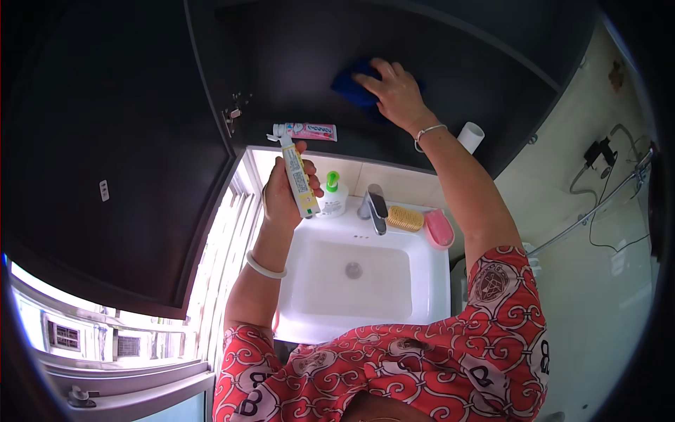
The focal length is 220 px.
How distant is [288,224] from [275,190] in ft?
0.202

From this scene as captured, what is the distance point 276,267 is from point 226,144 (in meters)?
0.241

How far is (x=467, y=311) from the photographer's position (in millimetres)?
221

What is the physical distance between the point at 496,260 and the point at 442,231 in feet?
1.519

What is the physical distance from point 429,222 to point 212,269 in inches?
28.93

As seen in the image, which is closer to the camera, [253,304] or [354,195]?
[253,304]

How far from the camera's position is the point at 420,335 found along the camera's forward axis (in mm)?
248

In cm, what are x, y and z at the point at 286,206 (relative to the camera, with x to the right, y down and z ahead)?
(-7.3, -0.1, 32.5)

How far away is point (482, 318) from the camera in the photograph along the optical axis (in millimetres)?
187

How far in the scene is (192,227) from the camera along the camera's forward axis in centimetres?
31.3

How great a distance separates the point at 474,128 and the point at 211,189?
21.40 inches

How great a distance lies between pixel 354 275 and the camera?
714mm

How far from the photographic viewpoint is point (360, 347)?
0.297 m

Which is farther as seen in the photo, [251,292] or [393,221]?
[393,221]

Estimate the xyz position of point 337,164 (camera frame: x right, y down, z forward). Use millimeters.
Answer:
(8, -126, 631)

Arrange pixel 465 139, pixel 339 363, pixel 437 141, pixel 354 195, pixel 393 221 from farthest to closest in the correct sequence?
pixel 354 195 → pixel 393 221 → pixel 465 139 → pixel 437 141 → pixel 339 363

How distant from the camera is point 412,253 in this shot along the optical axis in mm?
712

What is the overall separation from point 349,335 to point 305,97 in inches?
22.08

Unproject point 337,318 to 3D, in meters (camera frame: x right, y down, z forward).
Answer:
(0.009, 0.328, 0.581)

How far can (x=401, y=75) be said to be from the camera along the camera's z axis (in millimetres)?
300

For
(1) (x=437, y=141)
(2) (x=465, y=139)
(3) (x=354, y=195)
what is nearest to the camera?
(1) (x=437, y=141)

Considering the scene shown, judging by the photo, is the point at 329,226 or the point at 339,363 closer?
the point at 339,363

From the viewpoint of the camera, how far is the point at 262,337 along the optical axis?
29.1 centimetres
